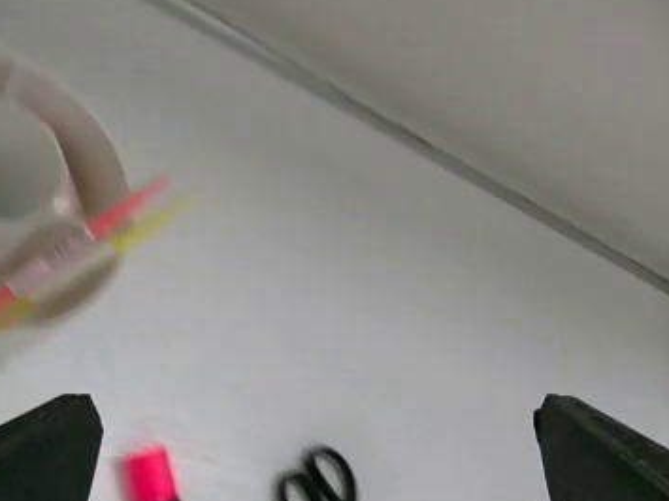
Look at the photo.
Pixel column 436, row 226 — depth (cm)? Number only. 69.4
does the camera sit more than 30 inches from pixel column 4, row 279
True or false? false
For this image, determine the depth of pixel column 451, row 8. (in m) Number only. 0.601
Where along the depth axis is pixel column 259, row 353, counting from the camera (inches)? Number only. 20.5
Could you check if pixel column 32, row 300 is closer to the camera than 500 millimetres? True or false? true
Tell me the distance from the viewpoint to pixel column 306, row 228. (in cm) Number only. 59.1
